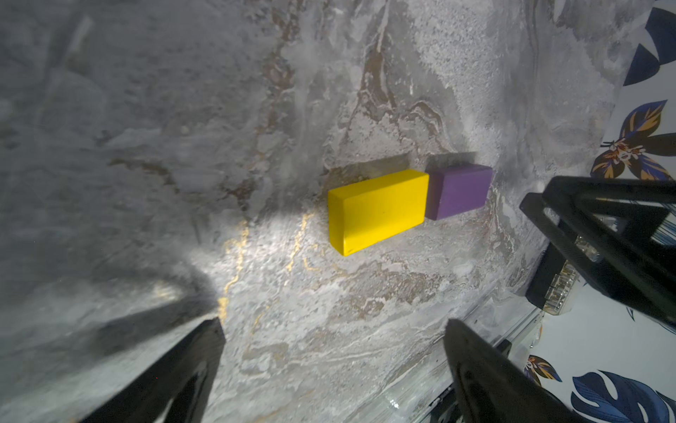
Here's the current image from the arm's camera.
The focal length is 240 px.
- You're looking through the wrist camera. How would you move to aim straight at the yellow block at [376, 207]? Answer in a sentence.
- The sideways and vertical offset from the gripper's axis to the yellow block at [376, 207] is 2.2cm right and 3.1cm up.
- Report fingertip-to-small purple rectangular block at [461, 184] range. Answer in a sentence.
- From the end effector fingertips to the small purple rectangular block at [461, 184] it is 12.1cm.
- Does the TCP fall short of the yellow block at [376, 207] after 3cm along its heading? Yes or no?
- Yes.
